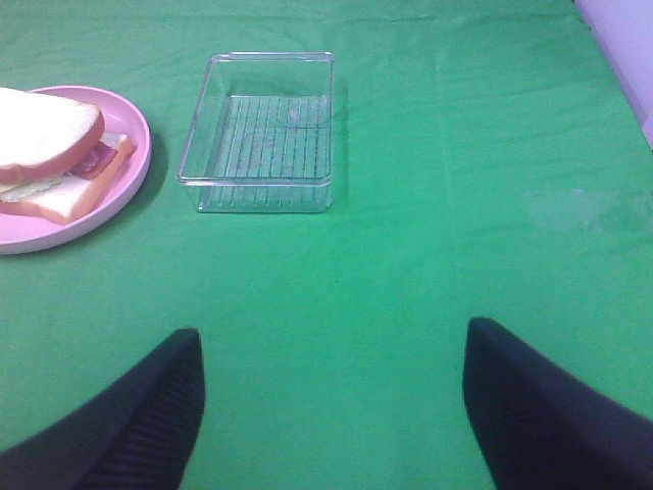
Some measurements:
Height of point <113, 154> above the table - 0.9 in
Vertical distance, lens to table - 13.9 in
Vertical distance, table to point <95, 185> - 0.7 in
